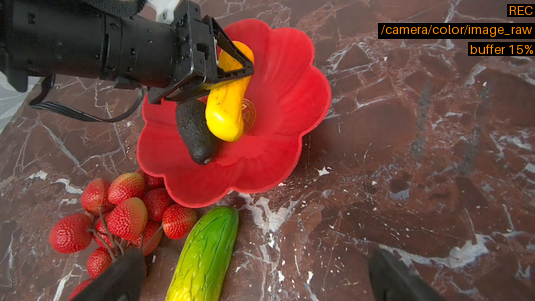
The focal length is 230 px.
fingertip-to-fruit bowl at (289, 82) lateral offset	right: 2 in
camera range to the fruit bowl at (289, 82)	12 in
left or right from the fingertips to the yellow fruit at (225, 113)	left
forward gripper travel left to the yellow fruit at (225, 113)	7 in
